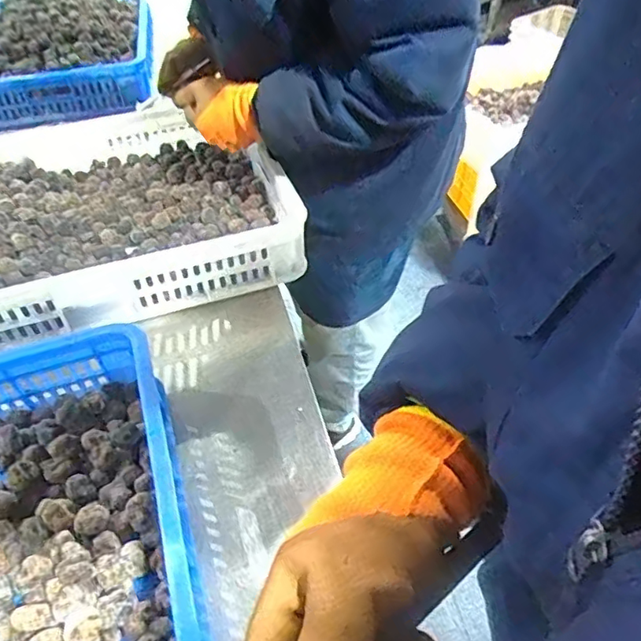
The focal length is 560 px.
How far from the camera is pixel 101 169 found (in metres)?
0.941

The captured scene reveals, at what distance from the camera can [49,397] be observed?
632mm

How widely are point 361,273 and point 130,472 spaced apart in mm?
541

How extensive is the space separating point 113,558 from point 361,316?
2.160 ft

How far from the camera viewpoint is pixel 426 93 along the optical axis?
2.071 ft

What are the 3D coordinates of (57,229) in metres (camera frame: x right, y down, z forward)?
(-0.383, -0.132, 0.797)

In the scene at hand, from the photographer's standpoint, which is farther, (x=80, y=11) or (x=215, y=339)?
(x=80, y=11)

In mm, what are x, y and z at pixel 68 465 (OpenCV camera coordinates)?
(-254, 145, 551)

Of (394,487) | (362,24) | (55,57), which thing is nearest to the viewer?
(394,487)

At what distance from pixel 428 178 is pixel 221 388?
0.447 m

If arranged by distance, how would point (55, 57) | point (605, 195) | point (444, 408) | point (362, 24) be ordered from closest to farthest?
point (605, 195) < point (444, 408) < point (362, 24) < point (55, 57)

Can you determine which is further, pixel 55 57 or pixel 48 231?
pixel 55 57

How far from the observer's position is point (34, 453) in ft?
1.894

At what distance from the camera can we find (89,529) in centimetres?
50.7

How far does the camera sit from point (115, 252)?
80.6 cm

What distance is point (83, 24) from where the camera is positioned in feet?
3.714

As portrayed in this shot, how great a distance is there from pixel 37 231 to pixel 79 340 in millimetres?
281

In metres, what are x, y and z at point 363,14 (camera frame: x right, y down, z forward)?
(0.043, -0.306, 0.562)

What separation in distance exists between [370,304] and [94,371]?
549 mm

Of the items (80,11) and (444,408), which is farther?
(80,11)

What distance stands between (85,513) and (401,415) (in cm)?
35.8

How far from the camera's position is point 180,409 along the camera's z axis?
2.138ft

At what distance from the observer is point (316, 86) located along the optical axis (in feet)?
2.102
